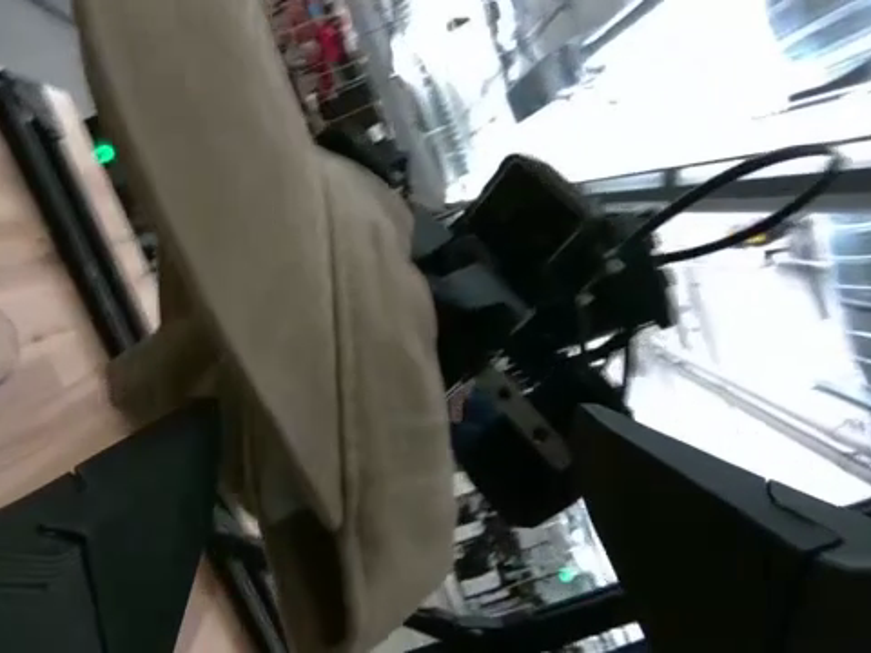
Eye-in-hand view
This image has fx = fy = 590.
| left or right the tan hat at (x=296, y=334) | left |
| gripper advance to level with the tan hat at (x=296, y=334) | 0.8 in |
